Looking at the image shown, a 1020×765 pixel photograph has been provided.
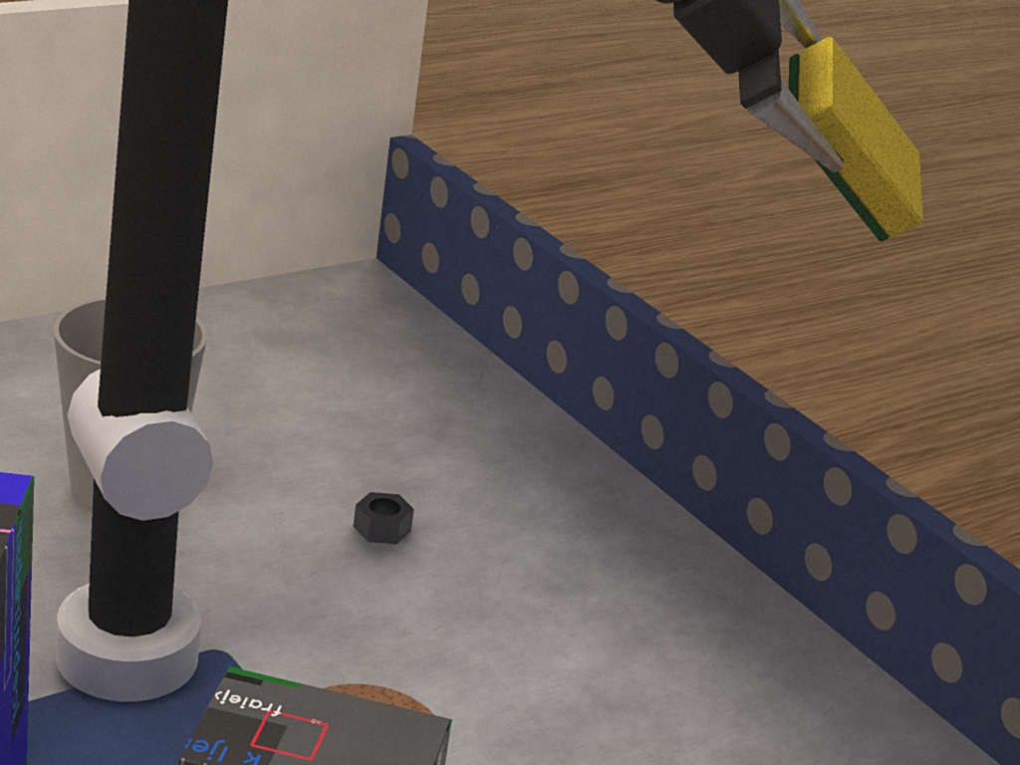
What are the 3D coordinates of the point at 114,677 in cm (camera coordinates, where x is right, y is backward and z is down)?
(-21.2, -106.8, 15.8)

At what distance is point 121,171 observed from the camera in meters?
0.956

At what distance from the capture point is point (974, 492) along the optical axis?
310.8cm

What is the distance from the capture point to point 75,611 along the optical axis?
108.9cm

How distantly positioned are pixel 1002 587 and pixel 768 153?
126.05 inches

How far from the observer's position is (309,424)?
1.364 m

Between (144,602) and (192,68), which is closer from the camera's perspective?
(192,68)

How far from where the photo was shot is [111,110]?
140.0 centimetres

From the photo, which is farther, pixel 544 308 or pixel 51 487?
pixel 544 308

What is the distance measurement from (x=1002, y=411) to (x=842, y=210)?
79.6 centimetres

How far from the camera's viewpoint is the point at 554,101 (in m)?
4.346

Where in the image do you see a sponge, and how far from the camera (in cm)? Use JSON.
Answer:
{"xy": [860, 139], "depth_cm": 111.2}

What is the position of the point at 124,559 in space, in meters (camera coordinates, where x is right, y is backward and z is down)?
(-0.204, -1.051, 0.093)

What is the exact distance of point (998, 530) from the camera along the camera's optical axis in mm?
3017

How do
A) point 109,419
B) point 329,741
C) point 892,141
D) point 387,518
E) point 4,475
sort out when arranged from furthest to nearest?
point 387,518 → point 892,141 → point 109,419 → point 4,475 → point 329,741

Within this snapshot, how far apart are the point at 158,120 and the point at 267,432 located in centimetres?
44.3

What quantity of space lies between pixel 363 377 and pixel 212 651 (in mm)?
346

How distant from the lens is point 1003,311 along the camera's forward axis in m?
3.712
